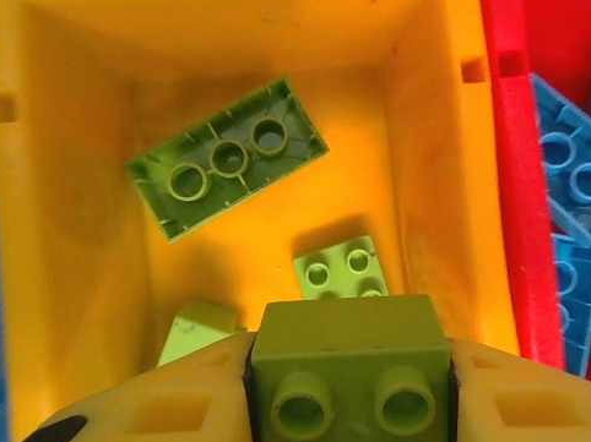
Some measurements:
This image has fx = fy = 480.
Operator: Does a 1.5 centimetres opening suffice to grasp the green lego at [248, 146] across its width? (yes/no)
Robot: no
Operator: Distance of the small green brick at [205, 323] from the lens? Round it.
Robot: 15 centimetres
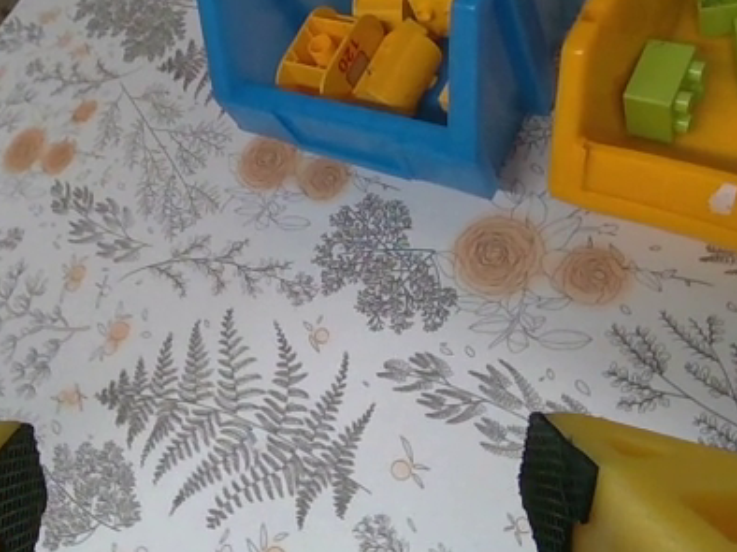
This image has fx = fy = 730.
Operator: Distance of the small lime-green studded plastic brick at [664, 88] from the lens? Round it.
Robot: 30 centimetres
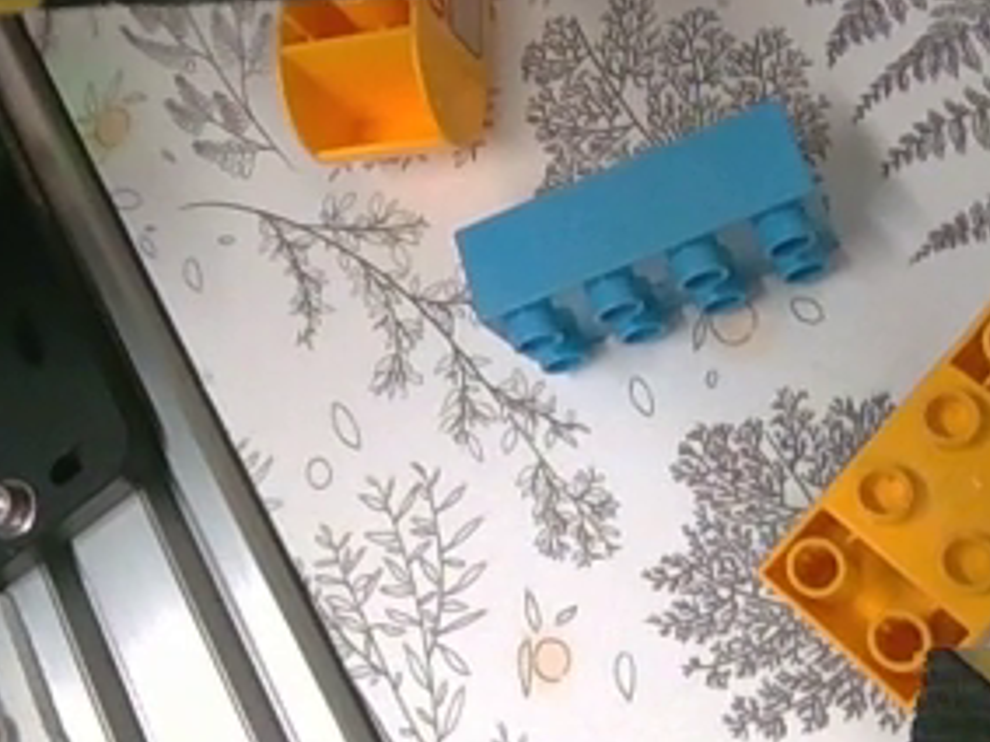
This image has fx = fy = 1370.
Operator: Distance of the blue lego at [606, 253] from the lens? Round it.
Robot: 24 centimetres
